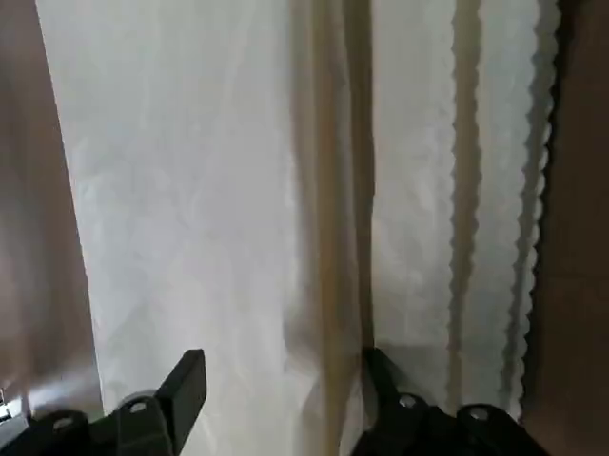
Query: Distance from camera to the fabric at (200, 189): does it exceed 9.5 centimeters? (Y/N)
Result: Y
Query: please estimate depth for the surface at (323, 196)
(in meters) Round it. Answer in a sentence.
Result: The surface at (323, 196) sits 0.15 meters from the camera.
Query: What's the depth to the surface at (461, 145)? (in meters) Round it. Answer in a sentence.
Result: The surface at (461, 145) sits 0.11 meters from the camera.
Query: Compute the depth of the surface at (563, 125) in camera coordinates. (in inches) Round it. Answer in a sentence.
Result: The estimated depth of the surface at (563, 125) from the camera is 4 inches.
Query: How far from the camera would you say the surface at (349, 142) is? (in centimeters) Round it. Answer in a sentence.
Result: The estimated depth of the surface at (349, 142) from the camera is 14 centimeters.
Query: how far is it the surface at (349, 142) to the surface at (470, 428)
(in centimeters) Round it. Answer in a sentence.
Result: The Euclidean distance from the surface at (349, 142) to the surface at (470, 428) measures 10 centimeters.
